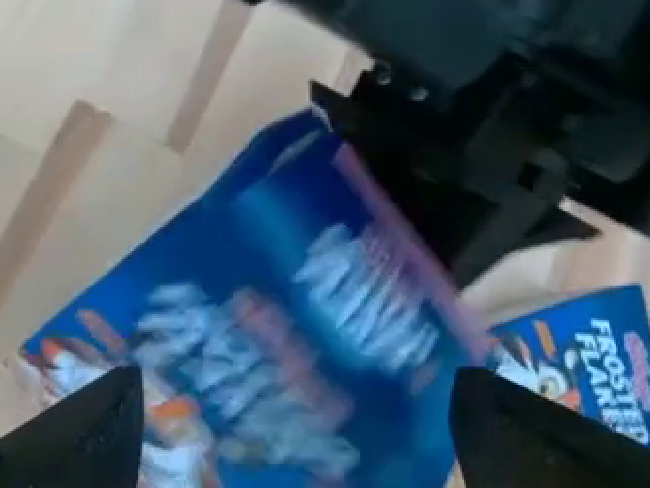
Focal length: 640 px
Query: Work out how far the surface at <168, 184> is from the surface at <338, 244>. Report lengths in millimeters.
Result: 136 millimetres
Query: I'd like the distance from the camera to the surface at <469, 398>. Report lengths in millimeters.
Result: 101 millimetres
Query: Does the camera see the surface at <554, 386> from a shorter distance than the surface at <338, 244>? Return a boolean.
Result: False
